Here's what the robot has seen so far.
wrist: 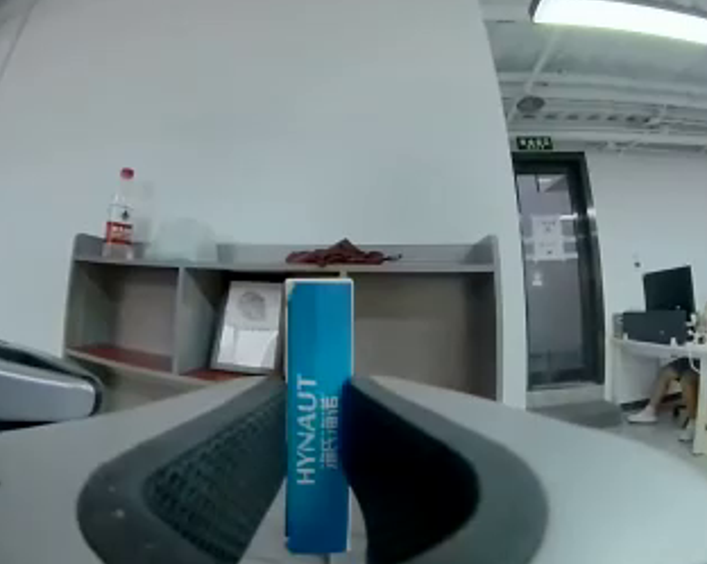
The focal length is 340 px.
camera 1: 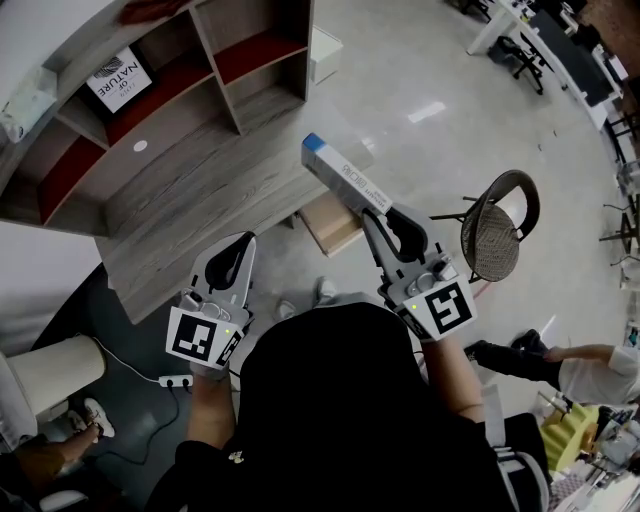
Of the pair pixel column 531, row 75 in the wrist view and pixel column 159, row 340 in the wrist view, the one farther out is pixel column 531, row 75 in the wrist view.
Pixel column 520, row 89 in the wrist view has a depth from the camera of 88.2 inches.
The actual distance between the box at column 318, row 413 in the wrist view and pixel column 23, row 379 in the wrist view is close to 7.0 inches.
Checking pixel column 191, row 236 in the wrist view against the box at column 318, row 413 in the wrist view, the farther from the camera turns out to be pixel column 191, row 236 in the wrist view.
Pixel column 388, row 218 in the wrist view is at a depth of 28.1 inches.
